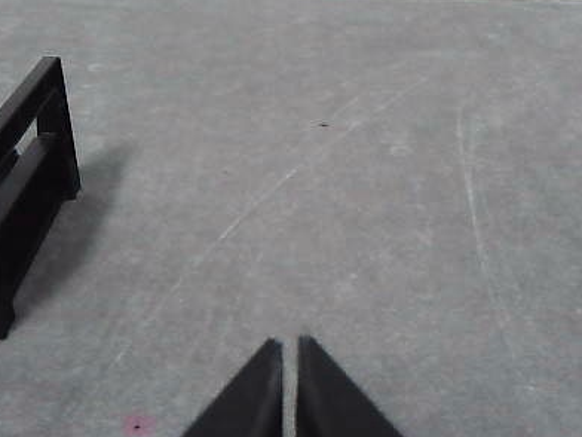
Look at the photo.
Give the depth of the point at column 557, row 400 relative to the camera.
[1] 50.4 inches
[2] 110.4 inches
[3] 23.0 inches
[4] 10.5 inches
4
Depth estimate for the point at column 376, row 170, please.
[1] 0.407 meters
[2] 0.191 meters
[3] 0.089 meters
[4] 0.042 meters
1
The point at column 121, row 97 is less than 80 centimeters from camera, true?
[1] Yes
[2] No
1
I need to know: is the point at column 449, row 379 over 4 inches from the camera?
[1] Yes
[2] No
1
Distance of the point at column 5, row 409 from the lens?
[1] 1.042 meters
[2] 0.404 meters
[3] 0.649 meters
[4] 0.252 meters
4
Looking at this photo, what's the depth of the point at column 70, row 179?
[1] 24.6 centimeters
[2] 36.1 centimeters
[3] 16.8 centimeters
2
